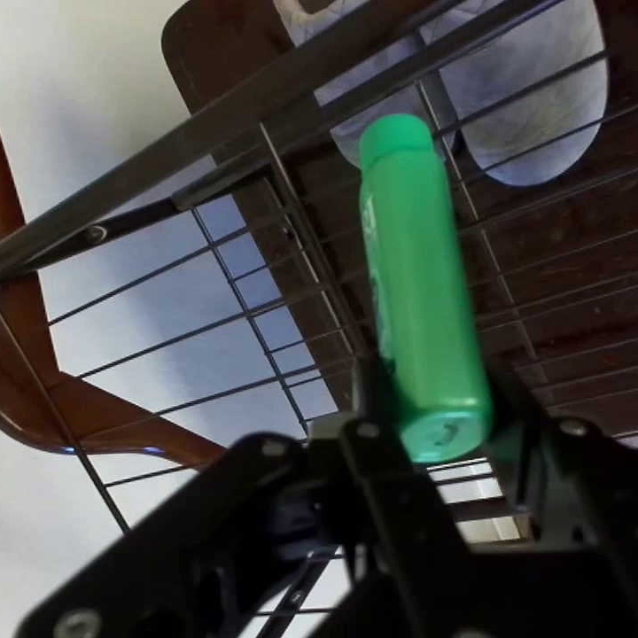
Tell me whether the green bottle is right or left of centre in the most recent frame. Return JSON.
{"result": "right"}
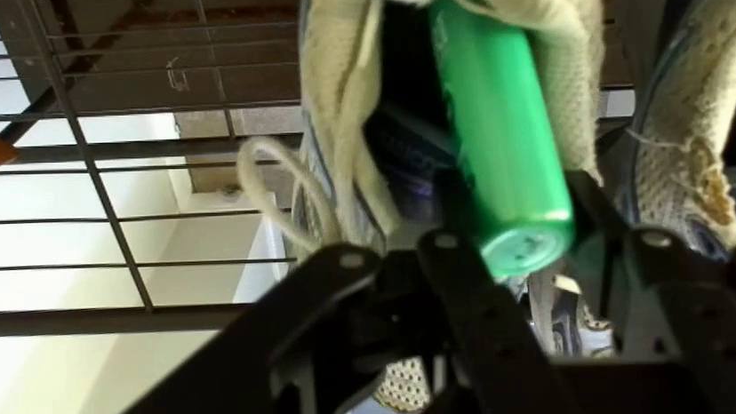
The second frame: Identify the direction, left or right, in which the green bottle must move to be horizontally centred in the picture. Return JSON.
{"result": "left"}
